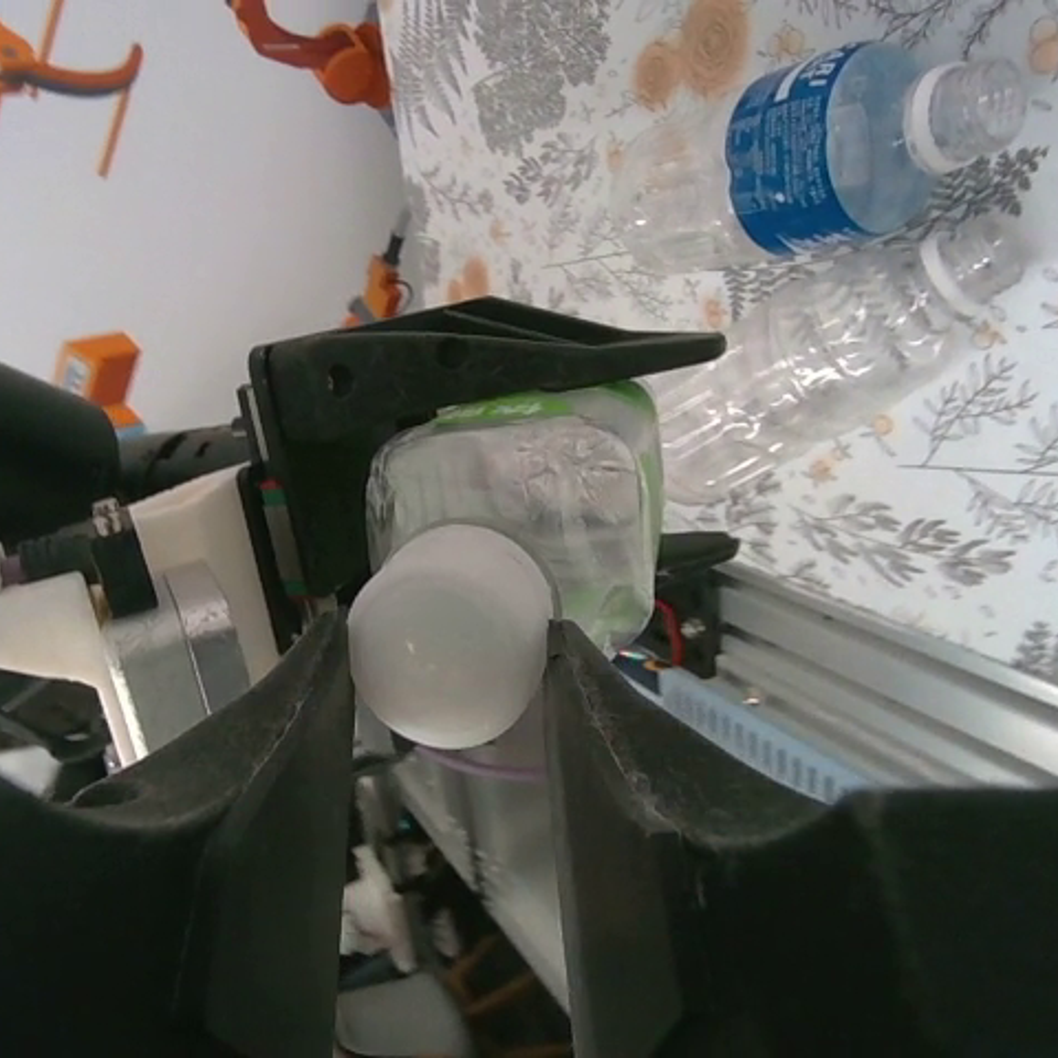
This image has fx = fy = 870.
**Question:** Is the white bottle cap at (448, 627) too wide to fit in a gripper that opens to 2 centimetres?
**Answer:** yes

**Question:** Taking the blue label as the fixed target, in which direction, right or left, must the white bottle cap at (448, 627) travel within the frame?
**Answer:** right

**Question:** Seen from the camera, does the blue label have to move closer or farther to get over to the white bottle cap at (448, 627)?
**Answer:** closer

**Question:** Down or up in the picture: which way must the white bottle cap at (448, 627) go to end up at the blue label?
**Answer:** up

